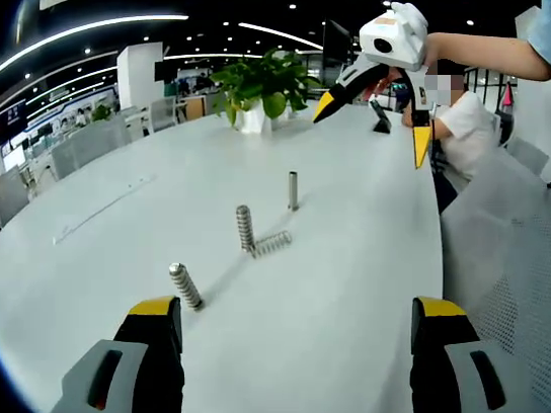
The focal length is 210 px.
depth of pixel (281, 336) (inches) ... 6.3
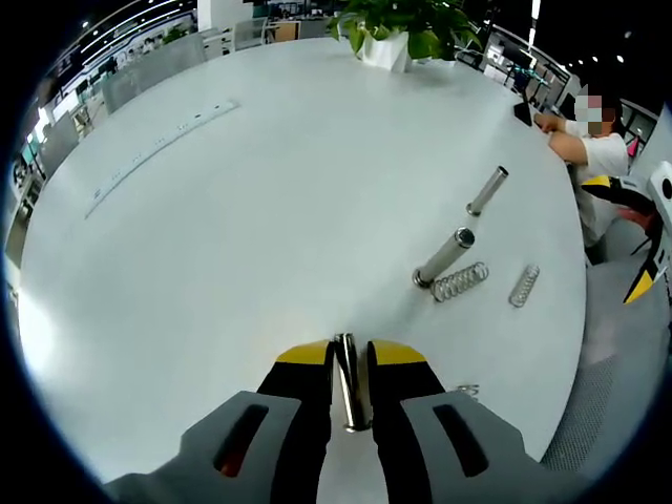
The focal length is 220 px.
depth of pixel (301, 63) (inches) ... 16.0
